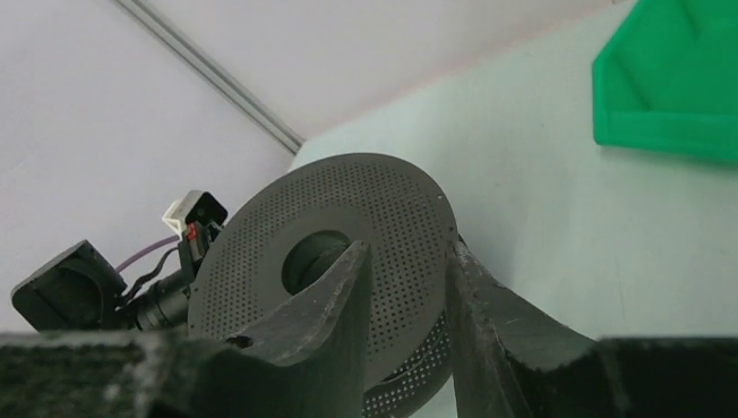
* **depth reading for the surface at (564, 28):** 0.58 m
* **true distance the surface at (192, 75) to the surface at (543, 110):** 0.68 m
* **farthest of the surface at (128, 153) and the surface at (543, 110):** the surface at (128, 153)
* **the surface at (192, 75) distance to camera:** 0.93 m
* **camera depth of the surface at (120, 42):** 0.85 m
